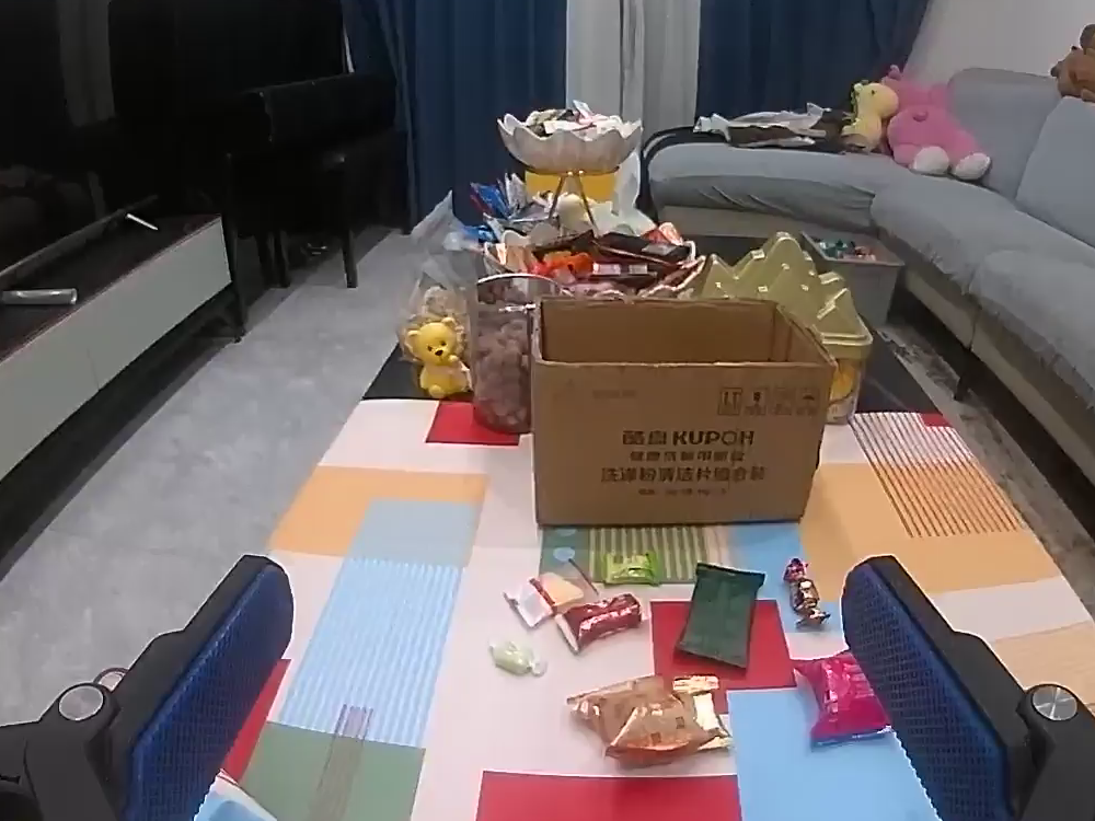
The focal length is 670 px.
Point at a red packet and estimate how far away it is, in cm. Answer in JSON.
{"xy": [600, 620], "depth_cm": 44.5}
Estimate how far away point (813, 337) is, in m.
0.541
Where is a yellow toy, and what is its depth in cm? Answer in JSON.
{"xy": [436, 357], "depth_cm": 74.2}
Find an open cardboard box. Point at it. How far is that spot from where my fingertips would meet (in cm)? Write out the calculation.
Where the fingertips would meet: pixel (566, 545), depth: about 13.1 cm
Open cardboard box: pixel (680, 431), depth: about 51.1 cm
Ahead = object depth - fingertip depth = 51.1 - 13.1 = 38.0 cm
Right of the fingertips: about 8.7 cm
Down from the fingertips: about 1.3 cm
Straight-line distance = sqrt(ahead^2 + right^2 + down^2) = sqrt(38.0^2 + 8.7^2 + 1.3^2) = 39.0 cm
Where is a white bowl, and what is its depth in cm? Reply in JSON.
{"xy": [571, 136], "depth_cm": 80.4}
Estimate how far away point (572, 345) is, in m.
0.635
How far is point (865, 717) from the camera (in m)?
0.351
